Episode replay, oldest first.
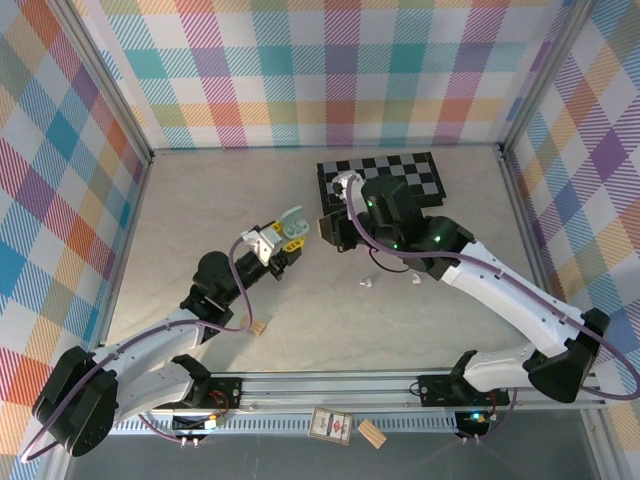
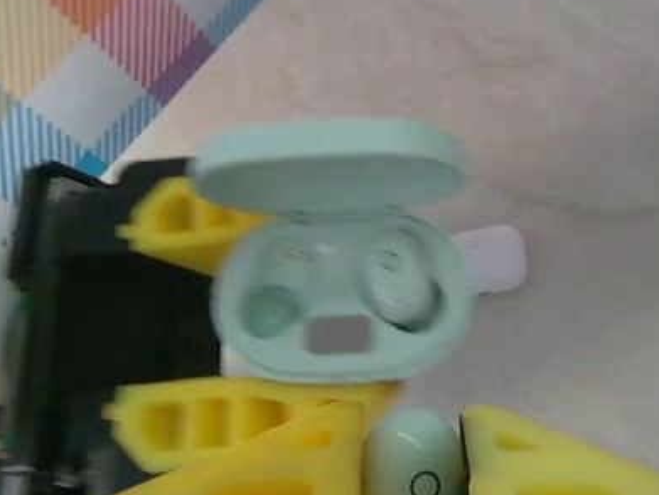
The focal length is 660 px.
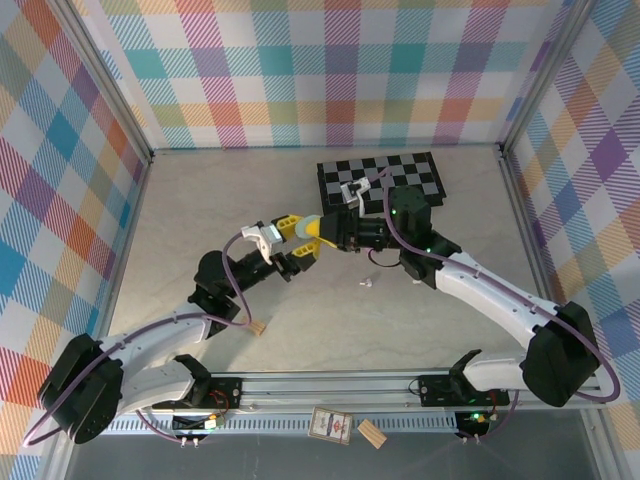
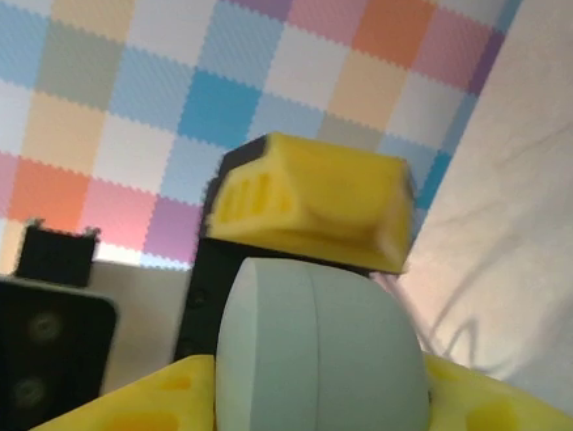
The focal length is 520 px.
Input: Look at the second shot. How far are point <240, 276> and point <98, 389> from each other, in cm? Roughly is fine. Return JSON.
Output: {"estimate_cm": 5}
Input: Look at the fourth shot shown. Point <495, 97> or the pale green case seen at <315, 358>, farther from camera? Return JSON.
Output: {"estimate": "point <495, 97>"}
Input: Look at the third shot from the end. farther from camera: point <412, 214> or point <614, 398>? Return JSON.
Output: {"estimate": "point <614, 398>"}
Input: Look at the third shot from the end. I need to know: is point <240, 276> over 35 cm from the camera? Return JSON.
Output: {"estimate": false}
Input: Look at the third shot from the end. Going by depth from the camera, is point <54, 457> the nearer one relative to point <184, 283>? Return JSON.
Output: {"estimate": true}
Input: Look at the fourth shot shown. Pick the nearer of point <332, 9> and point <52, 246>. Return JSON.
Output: {"estimate": "point <52, 246>"}
